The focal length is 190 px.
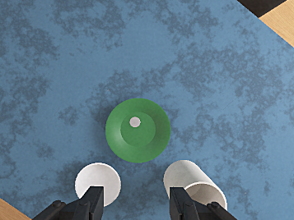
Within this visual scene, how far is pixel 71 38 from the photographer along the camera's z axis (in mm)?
405

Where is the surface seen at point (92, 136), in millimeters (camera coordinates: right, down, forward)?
(-121, 59, 422)

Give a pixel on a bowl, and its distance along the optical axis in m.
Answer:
(99,179), 0.425 m

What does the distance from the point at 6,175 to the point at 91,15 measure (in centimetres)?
39.7

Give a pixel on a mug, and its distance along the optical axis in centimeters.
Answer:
(191,177), 35.1 centimeters

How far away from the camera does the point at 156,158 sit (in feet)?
1.433

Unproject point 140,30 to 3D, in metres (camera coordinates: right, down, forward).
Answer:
(-0.015, -0.178, 0.415)

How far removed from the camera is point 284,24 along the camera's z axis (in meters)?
1.170

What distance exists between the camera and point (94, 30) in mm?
408

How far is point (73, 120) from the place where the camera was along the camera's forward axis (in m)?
0.416

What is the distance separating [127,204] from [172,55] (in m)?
0.354

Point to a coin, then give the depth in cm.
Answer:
(134, 121), 42.1 cm

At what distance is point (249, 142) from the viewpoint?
0.452 m

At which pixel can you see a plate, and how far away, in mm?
(141, 136), 427 mm

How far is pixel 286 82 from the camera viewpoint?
450 mm

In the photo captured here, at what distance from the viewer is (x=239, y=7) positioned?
1.411ft
